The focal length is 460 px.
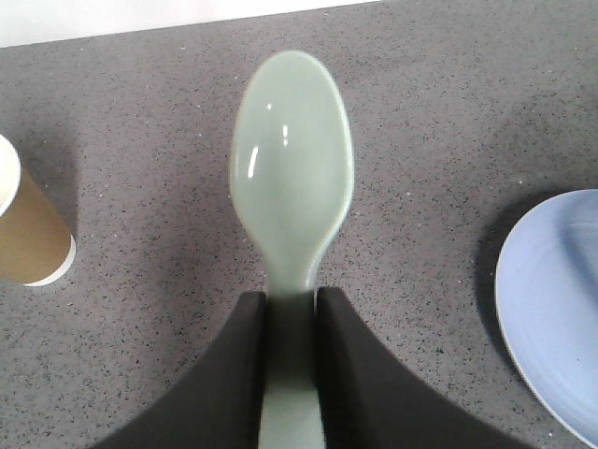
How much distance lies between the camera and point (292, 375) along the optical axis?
114 mm

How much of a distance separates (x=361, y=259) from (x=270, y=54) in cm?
25.7

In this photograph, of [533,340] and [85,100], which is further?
[85,100]

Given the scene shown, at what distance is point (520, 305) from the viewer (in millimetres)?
381

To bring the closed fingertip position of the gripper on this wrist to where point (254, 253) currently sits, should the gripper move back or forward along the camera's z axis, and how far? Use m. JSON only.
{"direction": "forward", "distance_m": 0.293}

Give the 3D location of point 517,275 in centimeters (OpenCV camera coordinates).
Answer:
(18.9, 5.9, 39.0)

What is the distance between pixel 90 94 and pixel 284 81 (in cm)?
42.3

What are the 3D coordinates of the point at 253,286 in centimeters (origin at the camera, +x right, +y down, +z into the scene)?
(-3.2, 7.1, 40.0)

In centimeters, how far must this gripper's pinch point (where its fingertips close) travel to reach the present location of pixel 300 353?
0.9

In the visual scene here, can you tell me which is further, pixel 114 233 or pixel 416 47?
pixel 416 47

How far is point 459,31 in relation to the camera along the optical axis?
1.778ft

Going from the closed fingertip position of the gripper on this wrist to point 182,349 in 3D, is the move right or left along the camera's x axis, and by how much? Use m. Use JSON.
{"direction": "left", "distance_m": 0.087}

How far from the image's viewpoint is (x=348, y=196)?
0.13 m

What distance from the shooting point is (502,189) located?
44.8cm

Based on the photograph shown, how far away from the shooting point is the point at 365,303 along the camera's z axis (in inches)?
15.57

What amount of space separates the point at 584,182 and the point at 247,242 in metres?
0.33

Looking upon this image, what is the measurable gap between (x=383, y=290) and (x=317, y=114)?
0.966 ft

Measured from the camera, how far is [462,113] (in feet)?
1.60

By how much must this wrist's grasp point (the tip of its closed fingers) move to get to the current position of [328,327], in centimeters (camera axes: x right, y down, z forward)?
(0.8, -0.4, -2.4)

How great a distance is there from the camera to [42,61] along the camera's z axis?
513 mm

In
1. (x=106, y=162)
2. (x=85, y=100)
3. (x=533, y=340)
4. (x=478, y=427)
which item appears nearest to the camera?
(x=478, y=427)

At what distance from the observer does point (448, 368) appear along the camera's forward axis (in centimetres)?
37.3

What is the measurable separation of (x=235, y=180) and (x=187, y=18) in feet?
1.51

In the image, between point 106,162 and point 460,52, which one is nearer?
point 106,162

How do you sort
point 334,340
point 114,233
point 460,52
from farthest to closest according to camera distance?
point 460,52 > point 114,233 > point 334,340

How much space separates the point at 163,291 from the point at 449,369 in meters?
0.24

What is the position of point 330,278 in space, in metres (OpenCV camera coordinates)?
(0.035, 0.064, 0.405)
